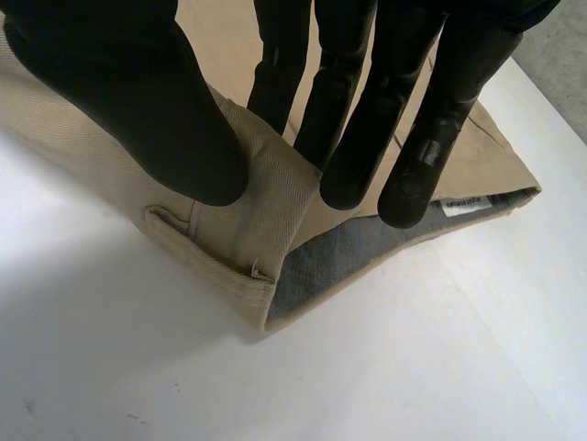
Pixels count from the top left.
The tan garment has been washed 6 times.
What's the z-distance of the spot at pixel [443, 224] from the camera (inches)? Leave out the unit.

10.4

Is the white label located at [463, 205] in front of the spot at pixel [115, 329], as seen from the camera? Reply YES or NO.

NO

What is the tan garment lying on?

A white surface

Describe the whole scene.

A black robotic hand reaches down from the top of the view over a tan garment with a grey lining. The garment lies on a white surface, and a small white label shows inside its edge. A bit of grey background is visible in the top right corner.

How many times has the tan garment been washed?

The tan garment has been washed 6 times.

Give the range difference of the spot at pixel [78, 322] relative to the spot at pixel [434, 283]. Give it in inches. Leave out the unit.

-4.0

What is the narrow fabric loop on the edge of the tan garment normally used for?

Holding a belt in place

